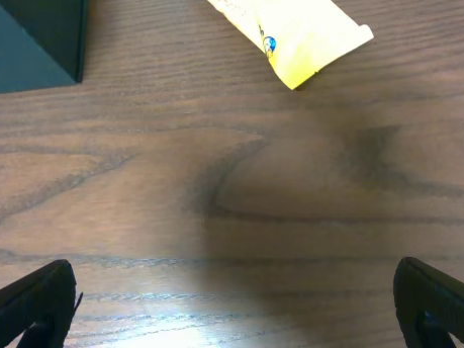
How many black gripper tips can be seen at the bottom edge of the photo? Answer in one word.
Two
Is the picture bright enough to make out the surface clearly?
Yes, it's well lit.
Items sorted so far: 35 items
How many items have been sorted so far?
35 items
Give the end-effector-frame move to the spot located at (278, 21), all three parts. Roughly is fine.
Looks like 3cm right, 7cm up and 14cm forward.
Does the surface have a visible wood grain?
Yes, it does.
